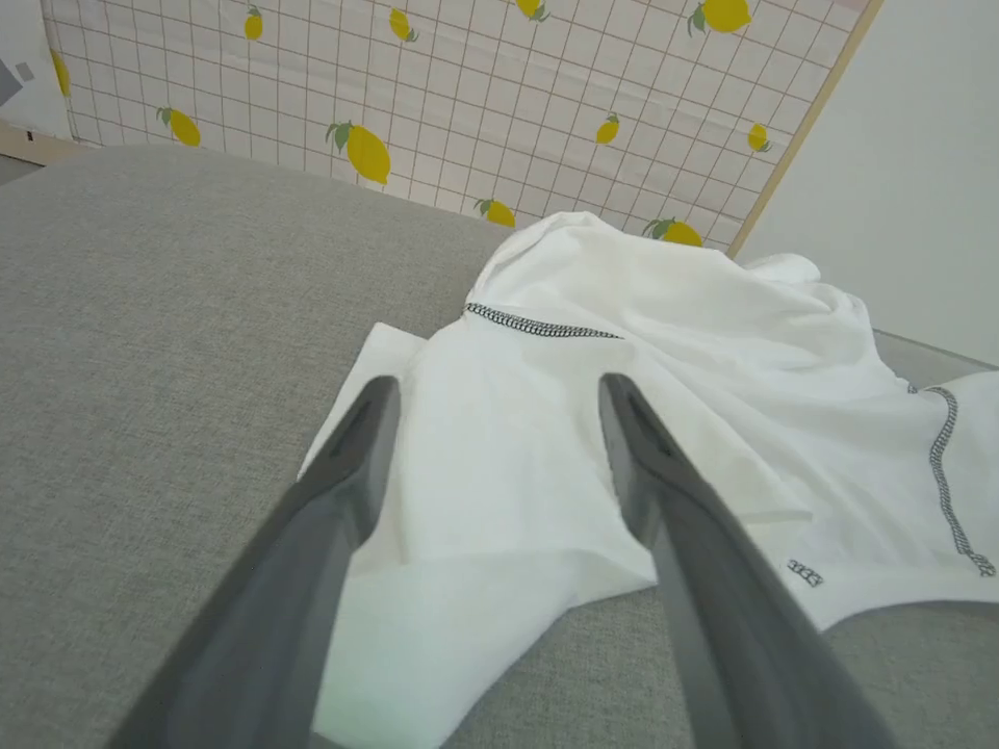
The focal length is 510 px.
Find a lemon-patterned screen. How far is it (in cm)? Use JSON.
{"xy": [439, 82], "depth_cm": 82.1}
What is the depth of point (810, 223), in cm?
105.3
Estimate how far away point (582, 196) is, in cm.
90.3
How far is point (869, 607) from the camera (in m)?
0.201
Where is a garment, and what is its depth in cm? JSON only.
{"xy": [699, 333], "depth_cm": 31.3}
